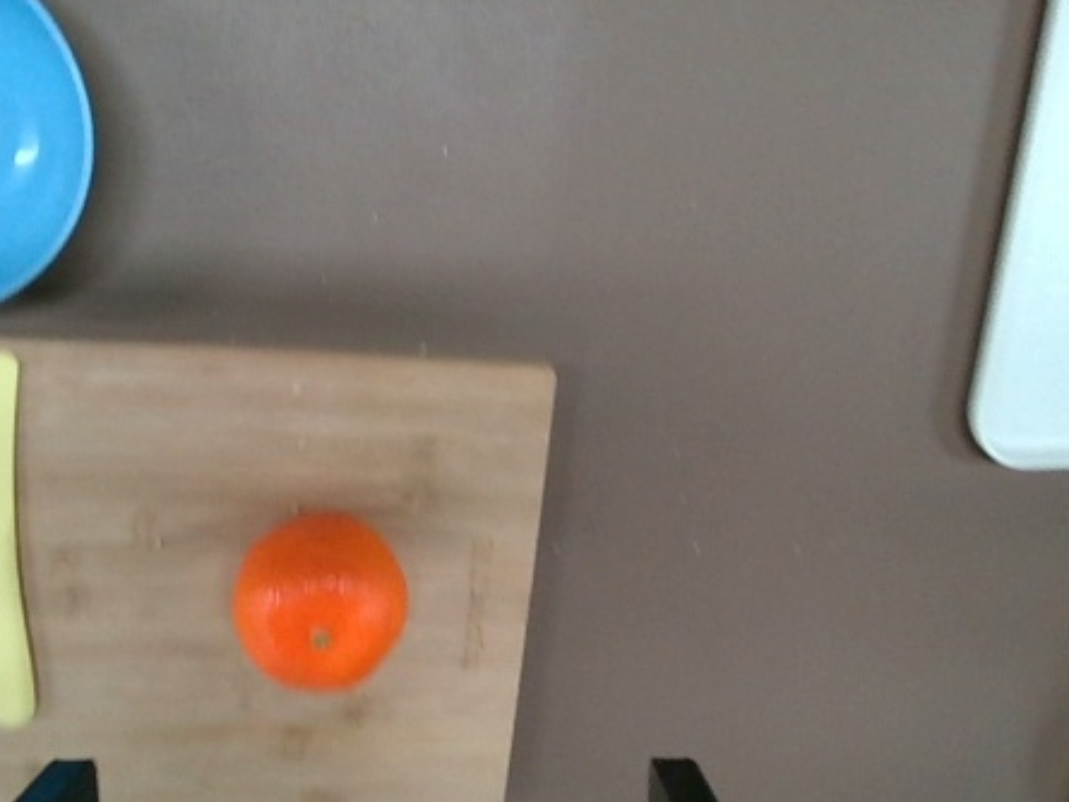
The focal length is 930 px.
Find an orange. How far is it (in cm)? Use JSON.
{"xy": [323, 584], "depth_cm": 37.1}
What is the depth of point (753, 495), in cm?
46.5
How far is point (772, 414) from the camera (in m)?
0.454
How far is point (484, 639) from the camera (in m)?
0.452
